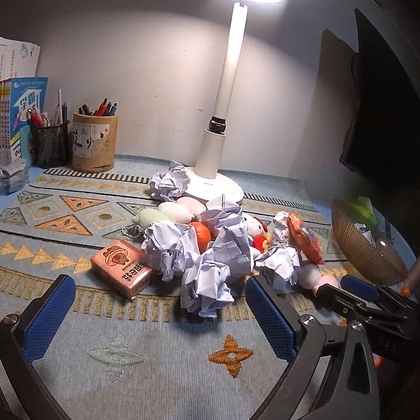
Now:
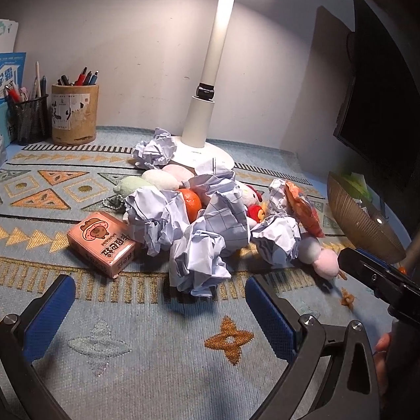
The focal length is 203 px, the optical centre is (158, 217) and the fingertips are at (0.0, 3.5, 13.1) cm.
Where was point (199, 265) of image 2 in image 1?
[207, 290]
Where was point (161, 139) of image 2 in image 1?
[175, 172]
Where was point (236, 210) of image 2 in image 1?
[241, 243]
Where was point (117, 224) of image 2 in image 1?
[136, 252]
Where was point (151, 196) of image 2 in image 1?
[167, 230]
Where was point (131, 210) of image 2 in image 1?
[150, 241]
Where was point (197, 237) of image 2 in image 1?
[206, 266]
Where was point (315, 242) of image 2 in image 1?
[315, 269]
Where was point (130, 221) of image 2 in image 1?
[148, 251]
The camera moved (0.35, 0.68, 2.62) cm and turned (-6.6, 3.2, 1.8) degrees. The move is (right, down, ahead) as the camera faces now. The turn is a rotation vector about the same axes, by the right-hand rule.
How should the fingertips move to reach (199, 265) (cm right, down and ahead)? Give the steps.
Match in image 1: (207, 290)
Lens distortion: small
With the camera's turn undone = (207, 290) rotated by (6.6, -3.2, -1.8) degrees = (196, 263)
Disparity in x = 196 - 199 = -3 px, too small to triangulate
Estimated depth ~ 13.6 cm
Right of the camera ~ 2.9 cm
Down from the camera ~ 3.3 cm
Offset = (right, down, depth) - fingertips = (2.9, 3.3, 13.6) - (0.0, 3.5, 13.1) = (2.9, -0.2, 0.5) cm
Between the fingers? maybe
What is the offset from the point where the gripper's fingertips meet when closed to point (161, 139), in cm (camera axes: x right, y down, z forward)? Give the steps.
Match in image 1: (175, 172)
Lens distortion: small
With the camera's turn undone = (175, 172) rotated by (6.6, -3.2, -1.8) degrees = (162, 147)
Disparity in y = 147 - 139 = 8 px, too small to triangulate
Estimated depth ~ 30.0 cm
Right of the camera ~ 0.4 cm
Down from the camera ~ -12.3 cm
Offset = (right, down, depth) - fingertips = (0.4, -12.3, 30.0) - (0.0, 3.5, 13.1) = (0.4, -15.8, 16.9) cm
Between the fingers? no
